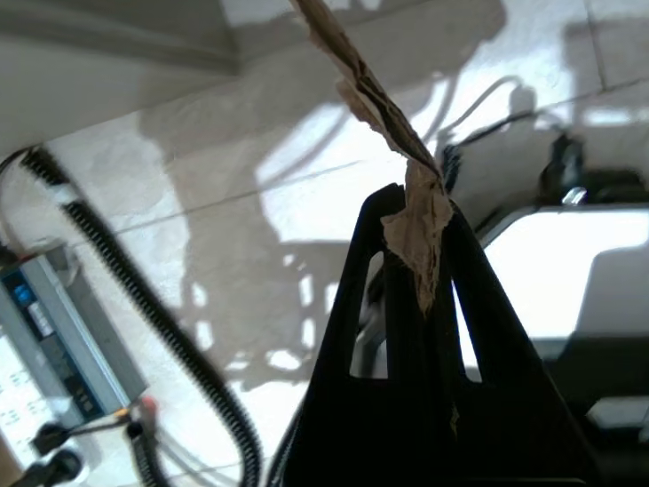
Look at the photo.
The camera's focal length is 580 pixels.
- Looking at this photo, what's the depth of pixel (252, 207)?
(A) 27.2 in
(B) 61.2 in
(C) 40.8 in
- A
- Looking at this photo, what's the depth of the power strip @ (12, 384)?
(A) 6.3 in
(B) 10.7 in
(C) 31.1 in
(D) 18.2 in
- C
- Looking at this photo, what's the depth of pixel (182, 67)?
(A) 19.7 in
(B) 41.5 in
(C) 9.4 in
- A
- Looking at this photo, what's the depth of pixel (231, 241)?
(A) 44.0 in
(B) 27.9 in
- B
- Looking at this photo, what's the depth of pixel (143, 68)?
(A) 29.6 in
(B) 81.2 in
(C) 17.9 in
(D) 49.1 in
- C
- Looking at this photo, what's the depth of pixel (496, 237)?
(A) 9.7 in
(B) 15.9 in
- B
